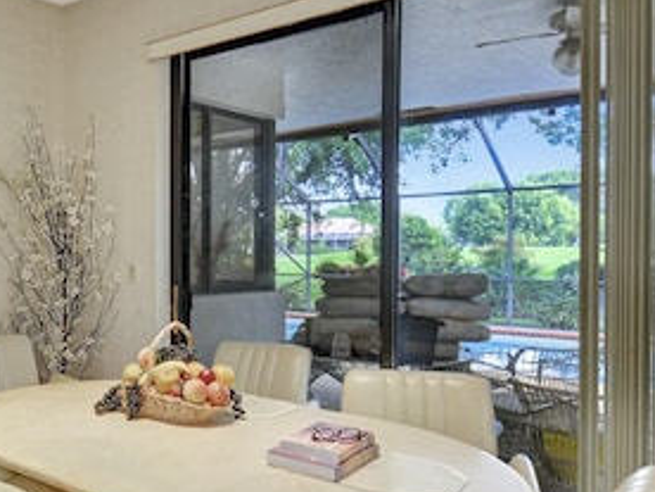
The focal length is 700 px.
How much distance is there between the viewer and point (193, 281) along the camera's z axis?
383 centimetres

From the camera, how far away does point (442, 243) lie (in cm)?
319

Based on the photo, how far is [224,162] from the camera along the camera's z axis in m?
3.80

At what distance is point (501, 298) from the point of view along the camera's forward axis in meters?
3.14

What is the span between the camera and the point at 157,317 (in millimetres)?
3801

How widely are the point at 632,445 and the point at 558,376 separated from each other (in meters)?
0.41

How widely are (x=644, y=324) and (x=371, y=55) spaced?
1.52 metres

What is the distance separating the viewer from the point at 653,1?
105 inches

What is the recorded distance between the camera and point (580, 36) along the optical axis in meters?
2.86

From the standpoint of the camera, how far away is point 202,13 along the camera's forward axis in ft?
11.9

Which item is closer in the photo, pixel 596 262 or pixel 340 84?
pixel 596 262

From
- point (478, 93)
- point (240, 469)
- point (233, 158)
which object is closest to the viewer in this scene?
point (240, 469)

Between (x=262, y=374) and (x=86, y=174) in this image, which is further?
(x=86, y=174)

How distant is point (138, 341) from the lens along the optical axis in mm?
3830

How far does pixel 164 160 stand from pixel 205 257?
0.59m

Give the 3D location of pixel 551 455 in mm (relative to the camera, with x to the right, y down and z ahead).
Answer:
(842, 833, 3020)

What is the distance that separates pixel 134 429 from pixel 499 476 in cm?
103

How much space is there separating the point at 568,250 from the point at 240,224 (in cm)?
156

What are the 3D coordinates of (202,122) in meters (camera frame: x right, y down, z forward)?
(-0.70, -0.68, 3.86)

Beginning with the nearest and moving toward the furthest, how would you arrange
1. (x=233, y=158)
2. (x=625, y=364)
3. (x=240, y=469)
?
(x=240, y=469), (x=625, y=364), (x=233, y=158)

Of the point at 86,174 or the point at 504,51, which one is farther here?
the point at 86,174

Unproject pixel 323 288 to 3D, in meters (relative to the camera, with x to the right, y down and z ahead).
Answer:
(-0.04, 0.21, 3.42)

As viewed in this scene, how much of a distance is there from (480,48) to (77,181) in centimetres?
227
